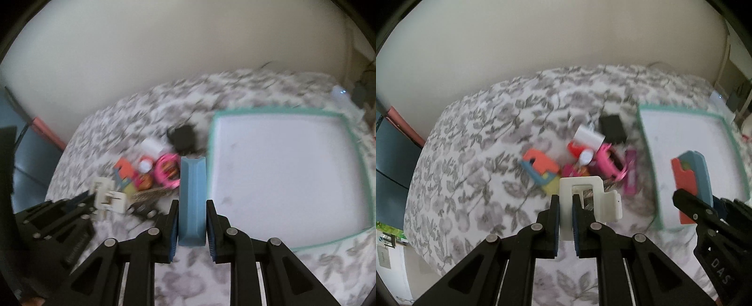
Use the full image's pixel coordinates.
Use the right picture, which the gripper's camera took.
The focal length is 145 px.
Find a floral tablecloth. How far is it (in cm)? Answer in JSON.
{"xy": [475, 146], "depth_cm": 34.0}
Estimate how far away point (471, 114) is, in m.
0.423
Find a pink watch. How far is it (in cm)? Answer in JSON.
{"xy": [610, 166], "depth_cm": 19.7}
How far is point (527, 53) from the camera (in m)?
0.401
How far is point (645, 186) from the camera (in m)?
0.210
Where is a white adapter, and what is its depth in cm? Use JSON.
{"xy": [588, 139], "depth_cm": 21.3}
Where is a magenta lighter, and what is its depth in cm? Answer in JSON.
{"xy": [631, 174], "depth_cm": 21.5}
